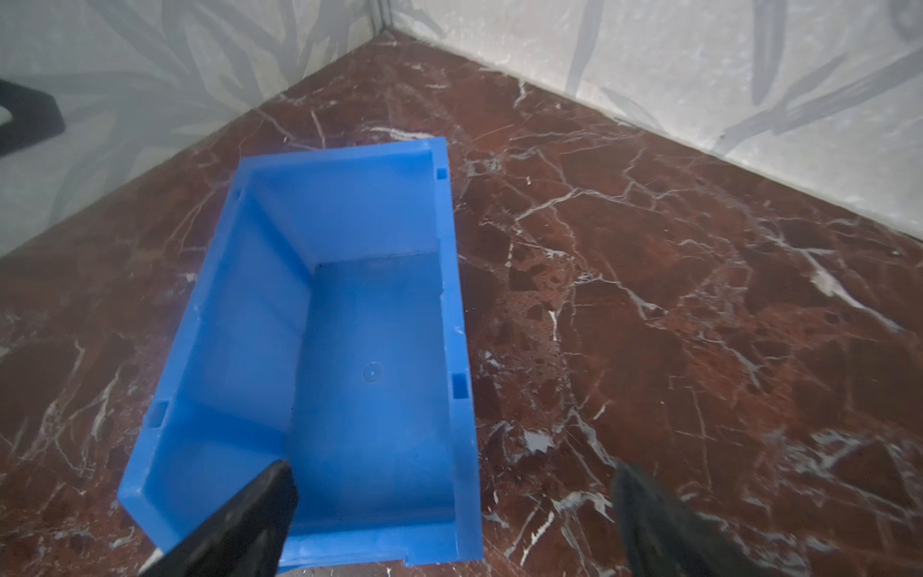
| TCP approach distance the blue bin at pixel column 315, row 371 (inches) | 6.1 |
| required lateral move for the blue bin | left |
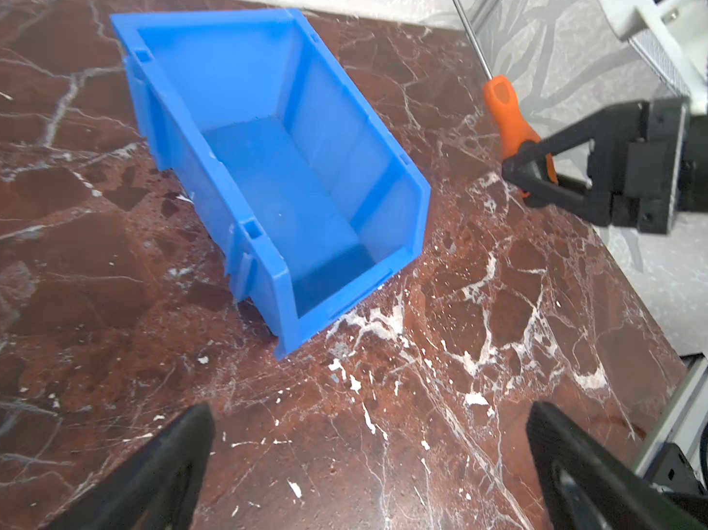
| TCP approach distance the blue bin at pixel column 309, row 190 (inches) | 11.1 |
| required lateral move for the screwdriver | right |
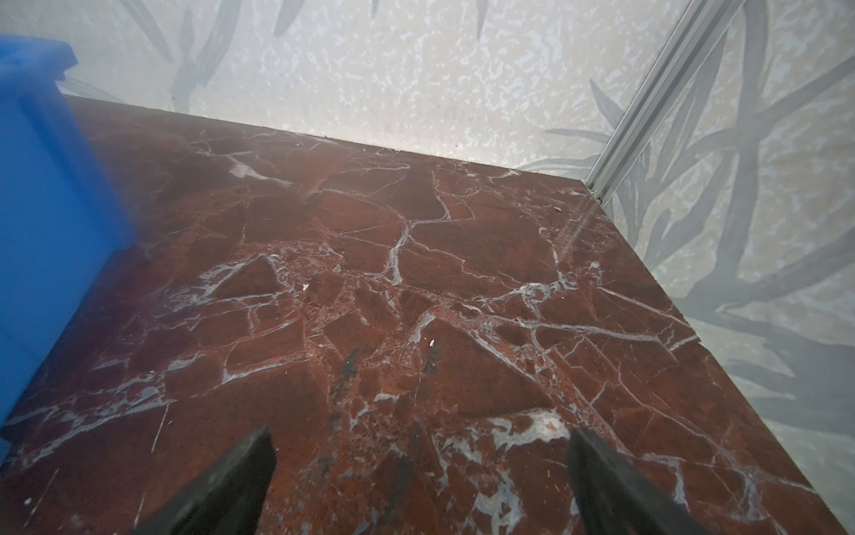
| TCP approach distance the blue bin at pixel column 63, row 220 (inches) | 4.3 |
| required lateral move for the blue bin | left |
